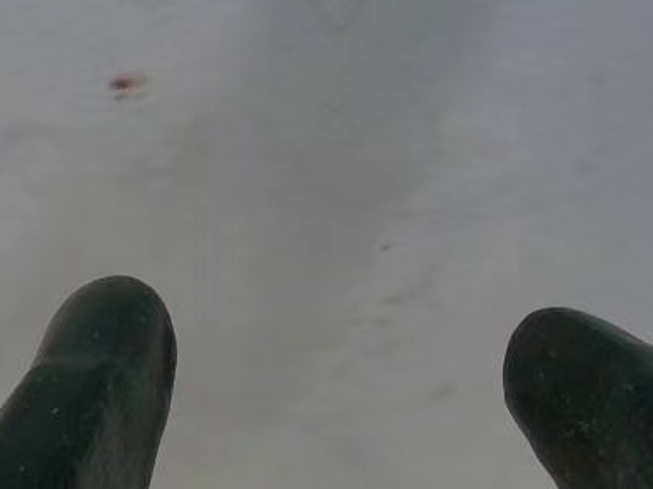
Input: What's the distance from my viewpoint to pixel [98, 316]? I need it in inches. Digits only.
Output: 3.5
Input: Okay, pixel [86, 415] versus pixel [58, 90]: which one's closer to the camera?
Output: pixel [86, 415]
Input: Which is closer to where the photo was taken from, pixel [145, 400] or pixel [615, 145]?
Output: pixel [145, 400]
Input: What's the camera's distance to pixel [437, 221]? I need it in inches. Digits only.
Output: 14.6
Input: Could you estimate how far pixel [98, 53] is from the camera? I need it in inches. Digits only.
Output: 12.9
